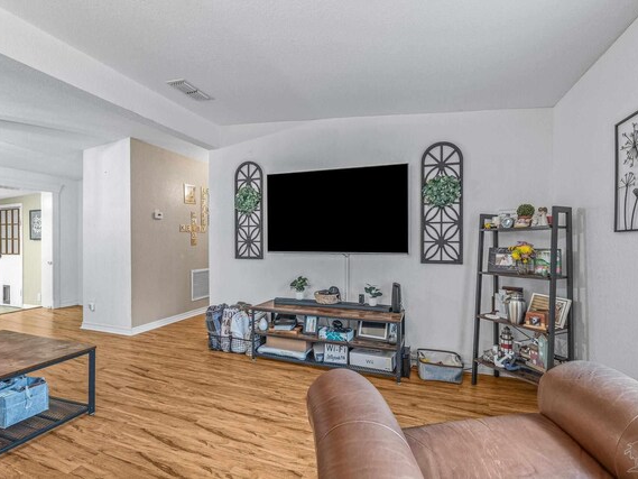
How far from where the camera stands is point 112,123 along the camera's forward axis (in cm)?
354

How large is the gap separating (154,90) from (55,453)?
2574 mm

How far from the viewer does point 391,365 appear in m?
2.81

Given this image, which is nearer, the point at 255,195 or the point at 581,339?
the point at 581,339

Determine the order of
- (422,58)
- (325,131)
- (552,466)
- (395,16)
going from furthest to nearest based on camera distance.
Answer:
(325,131), (422,58), (395,16), (552,466)

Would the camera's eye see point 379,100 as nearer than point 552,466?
No

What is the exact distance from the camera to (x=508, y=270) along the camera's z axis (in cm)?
253

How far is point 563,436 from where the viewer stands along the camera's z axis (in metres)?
1.14

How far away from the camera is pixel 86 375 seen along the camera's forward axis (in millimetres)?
2966

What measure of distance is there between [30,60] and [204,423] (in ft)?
7.94

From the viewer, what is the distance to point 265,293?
3.66 m

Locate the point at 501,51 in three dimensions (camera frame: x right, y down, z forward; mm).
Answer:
(1142, -1176, 2062)

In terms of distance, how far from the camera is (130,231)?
411 cm

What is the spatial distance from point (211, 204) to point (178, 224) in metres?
1.23

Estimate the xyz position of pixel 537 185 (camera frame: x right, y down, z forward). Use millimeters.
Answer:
(1849, -454, 2781)

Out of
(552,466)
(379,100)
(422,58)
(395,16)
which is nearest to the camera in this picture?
(552,466)

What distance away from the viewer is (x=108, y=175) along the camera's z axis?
4.31m

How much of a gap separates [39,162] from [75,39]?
379cm

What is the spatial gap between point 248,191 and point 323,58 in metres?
1.74

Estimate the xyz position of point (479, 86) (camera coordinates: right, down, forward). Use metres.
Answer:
(1.22, -1.16, 2.52)

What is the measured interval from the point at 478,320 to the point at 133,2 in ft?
10.1

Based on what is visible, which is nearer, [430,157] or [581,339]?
[581,339]

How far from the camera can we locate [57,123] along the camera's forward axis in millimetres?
3451
